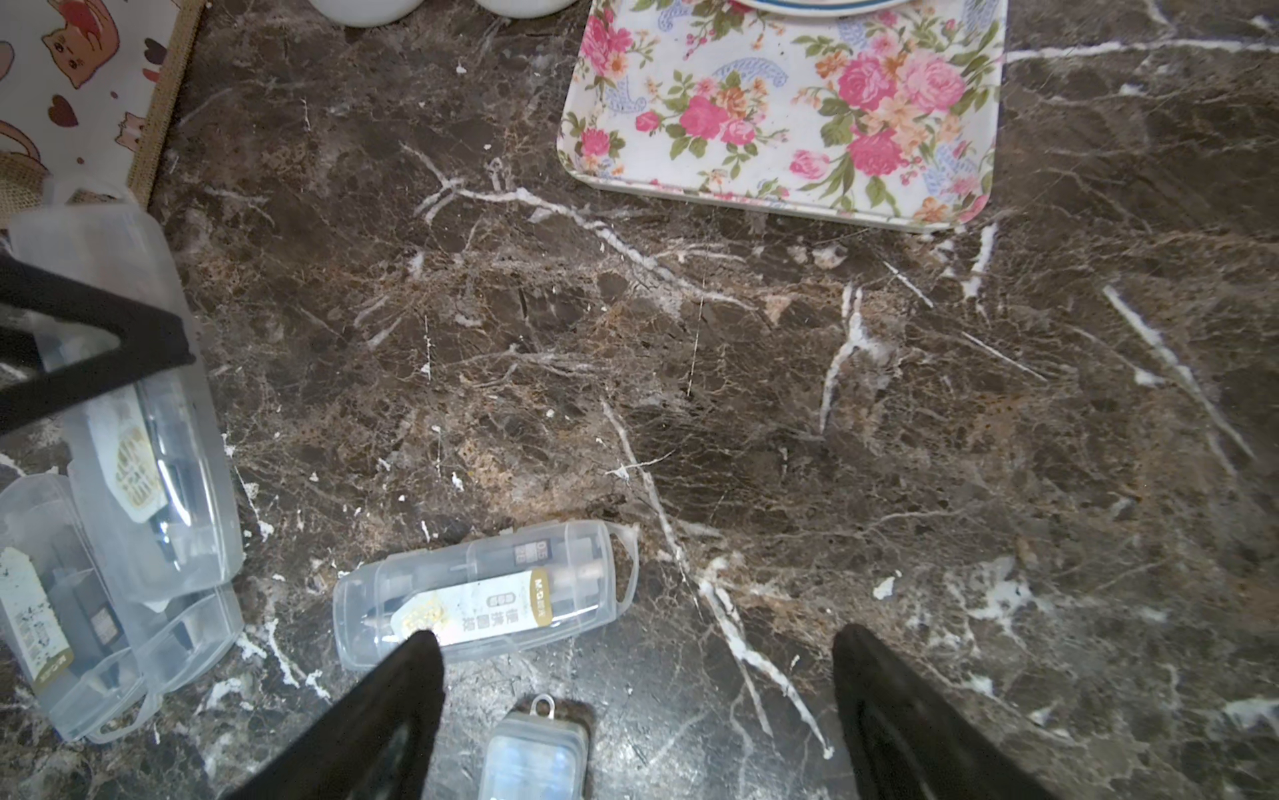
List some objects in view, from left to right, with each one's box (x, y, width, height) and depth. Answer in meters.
small clear plastic box: [333, 521, 305, 150], 0.196 m
small clear plastic box: [478, 695, 111, 105], 0.186 m
pink floral tray: [557, 0, 450, 230], 0.234 m

